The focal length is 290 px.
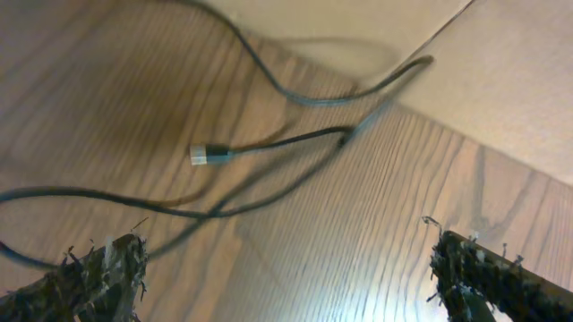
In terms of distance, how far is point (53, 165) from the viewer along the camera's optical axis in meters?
0.237

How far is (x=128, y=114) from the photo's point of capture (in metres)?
0.255

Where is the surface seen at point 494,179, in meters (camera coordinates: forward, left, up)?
(0.294, -0.216, -0.020)

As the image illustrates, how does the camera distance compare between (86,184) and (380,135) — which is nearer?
(86,184)

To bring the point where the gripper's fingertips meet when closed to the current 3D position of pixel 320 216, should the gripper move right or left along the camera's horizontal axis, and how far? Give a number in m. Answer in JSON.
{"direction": "right", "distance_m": 0.033}

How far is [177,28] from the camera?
27.8 centimetres

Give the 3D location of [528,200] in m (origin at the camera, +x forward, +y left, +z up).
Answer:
(0.296, -0.252, -0.042)

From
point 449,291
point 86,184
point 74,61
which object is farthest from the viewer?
point 74,61

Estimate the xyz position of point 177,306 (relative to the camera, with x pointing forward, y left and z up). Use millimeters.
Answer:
(229, 84, -116)

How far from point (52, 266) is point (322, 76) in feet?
0.920

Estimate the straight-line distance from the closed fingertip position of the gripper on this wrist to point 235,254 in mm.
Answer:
160

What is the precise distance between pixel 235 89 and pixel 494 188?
277 millimetres

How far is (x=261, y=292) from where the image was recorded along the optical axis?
0.240 metres

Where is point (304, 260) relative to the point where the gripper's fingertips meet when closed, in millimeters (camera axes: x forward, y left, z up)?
(155, -18, -52)

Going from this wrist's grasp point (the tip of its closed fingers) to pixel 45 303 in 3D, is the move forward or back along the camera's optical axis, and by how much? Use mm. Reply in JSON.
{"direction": "back", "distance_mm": 36}

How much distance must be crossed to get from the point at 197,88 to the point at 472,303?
255 millimetres

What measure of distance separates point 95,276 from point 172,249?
179 mm

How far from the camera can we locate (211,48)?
0.279 m

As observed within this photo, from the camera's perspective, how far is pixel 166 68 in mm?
269

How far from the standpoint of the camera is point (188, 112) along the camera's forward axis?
26.3 centimetres

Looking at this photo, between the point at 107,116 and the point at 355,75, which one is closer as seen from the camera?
the point at 107,116

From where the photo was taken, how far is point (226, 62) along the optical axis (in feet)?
0.915

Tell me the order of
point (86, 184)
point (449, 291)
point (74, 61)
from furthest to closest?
1. point (74, 61)
2. point (86, 184)
3. point (449, 291)

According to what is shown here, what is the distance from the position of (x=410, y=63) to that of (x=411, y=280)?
0.189 metres

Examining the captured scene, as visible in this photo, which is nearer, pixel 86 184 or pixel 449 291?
pixel 449 291

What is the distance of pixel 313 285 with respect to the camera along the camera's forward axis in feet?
0.807

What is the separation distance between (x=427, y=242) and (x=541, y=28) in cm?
18.5
